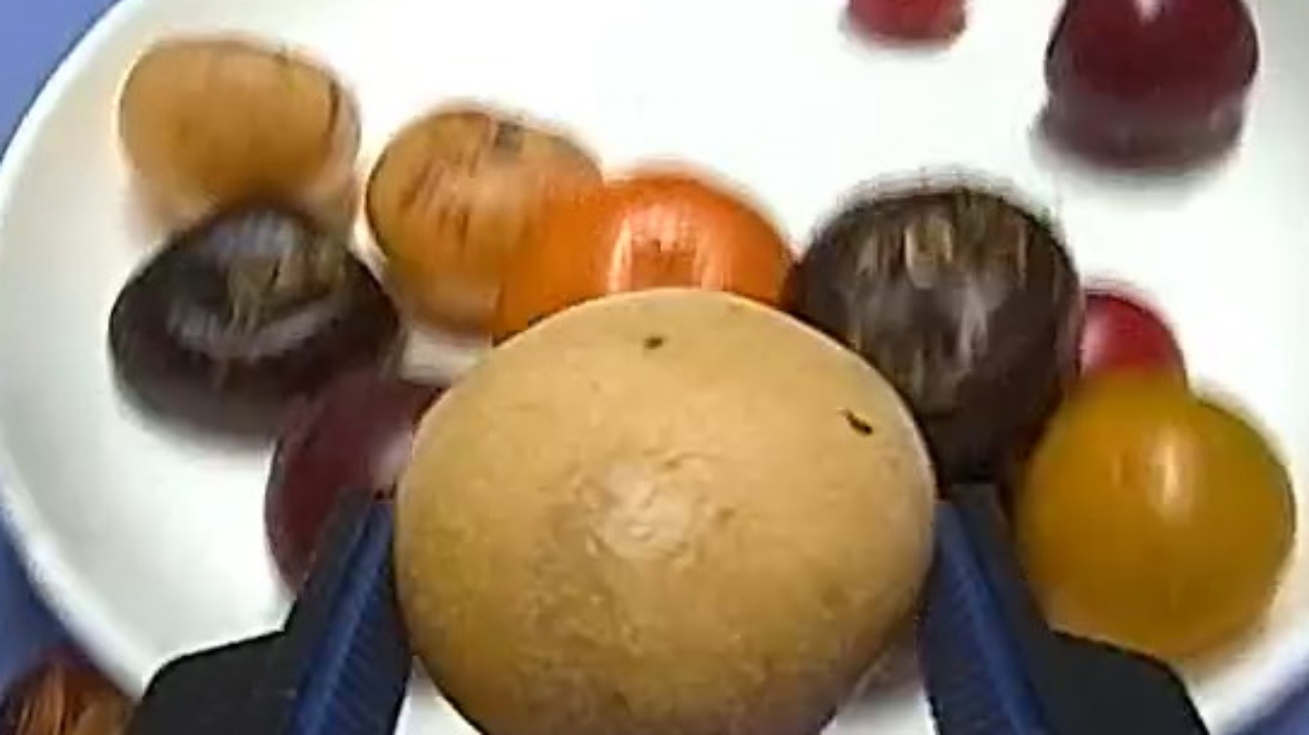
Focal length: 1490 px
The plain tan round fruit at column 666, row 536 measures 1.6 inches across.
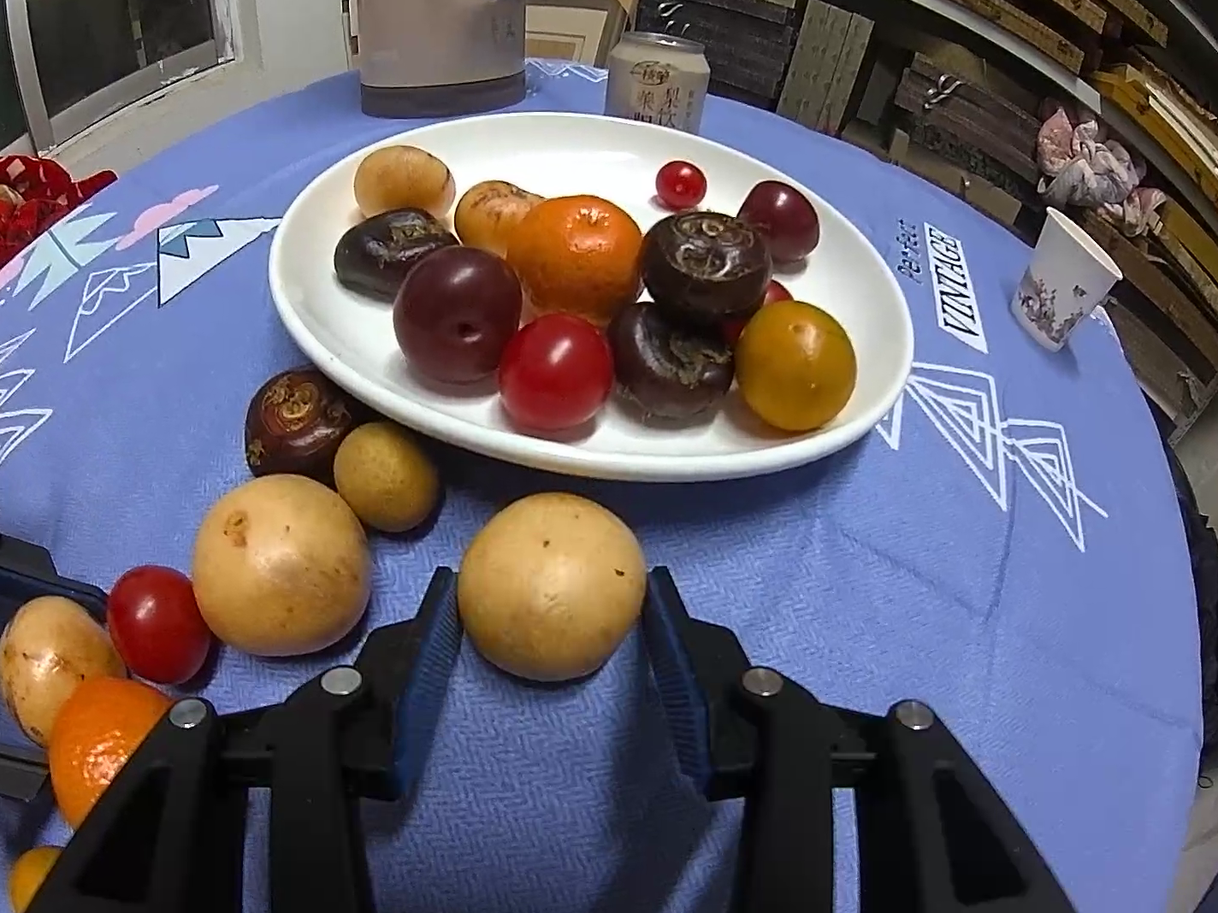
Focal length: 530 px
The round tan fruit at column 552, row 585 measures 1.5 inches across.
